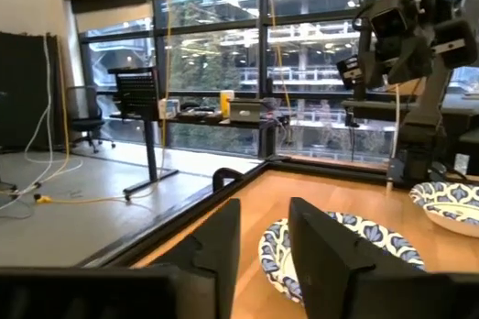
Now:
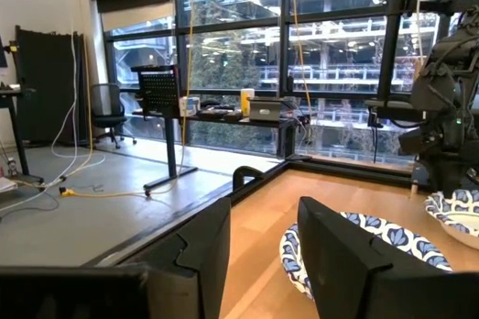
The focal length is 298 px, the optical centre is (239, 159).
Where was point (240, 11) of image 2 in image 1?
[219, 13]
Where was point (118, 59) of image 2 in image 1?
[95, 61]
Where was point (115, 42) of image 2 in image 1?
[91, 44]
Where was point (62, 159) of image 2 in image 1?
[37, 164]
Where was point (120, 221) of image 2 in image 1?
[99, 227]
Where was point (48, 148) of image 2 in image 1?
[21, 154]
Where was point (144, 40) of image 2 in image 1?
[121, 42]
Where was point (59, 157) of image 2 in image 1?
[34, 162]
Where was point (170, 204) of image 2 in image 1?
[151, 208]
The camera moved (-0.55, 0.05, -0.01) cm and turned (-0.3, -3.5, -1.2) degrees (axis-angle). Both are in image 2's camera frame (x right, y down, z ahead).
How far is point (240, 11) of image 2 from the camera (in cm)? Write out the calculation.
Match in image 1: (219, 13)
Lens distortion: small
Corrected for the turn = (219, 13) rotated by (0.3, 3.5, 1.2) degrees = (240, 11)
Parallax in x = 240 - 240 = 0 px, too small to triangulate
Depth ≈ 340.6 cm
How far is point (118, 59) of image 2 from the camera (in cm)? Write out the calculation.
Match in image 1: (95, 61)
Lens distortion: small
Corrected for the turn = (95, 61) rotated by (0.3, 3.5, 1.2) degrees = (119, 59)
Parallax in x = 119 - 118 = 1 px, too small to triangulate
Depth ≈ 425.1 cm
